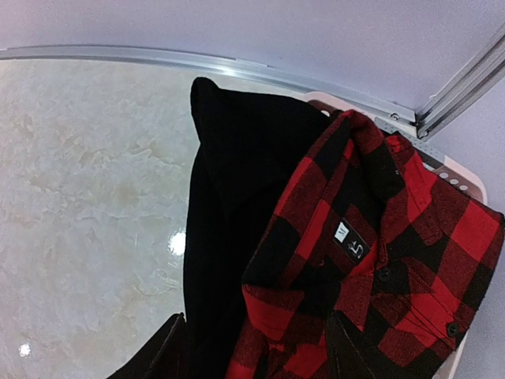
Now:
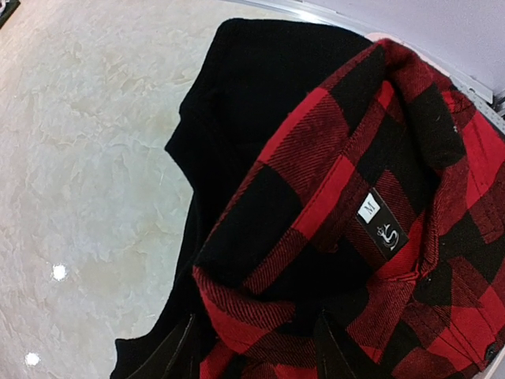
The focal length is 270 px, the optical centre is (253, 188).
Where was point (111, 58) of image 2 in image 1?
[64, 131]
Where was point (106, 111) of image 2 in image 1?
[69, 186]
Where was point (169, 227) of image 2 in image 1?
[151, 288]
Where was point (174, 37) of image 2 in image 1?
[123, 107]
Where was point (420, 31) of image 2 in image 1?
[343, 72]
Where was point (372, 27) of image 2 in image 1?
[301, 75]
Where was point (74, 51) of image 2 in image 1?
[25, 124]
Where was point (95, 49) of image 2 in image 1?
[47, 122]
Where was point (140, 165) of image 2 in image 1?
[113, 235]
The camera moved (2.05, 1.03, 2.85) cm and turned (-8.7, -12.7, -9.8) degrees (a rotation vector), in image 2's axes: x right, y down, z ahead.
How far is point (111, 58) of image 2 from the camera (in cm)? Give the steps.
Same point in image 1: (64, 131)
Lens distortion: too large to triangulate
Depth: about 26.6 cm
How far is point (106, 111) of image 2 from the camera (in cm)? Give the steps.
Same point in image 1: (69, 186)
Lens distortion: too large to triangulate
Depth: about 25.3 cm
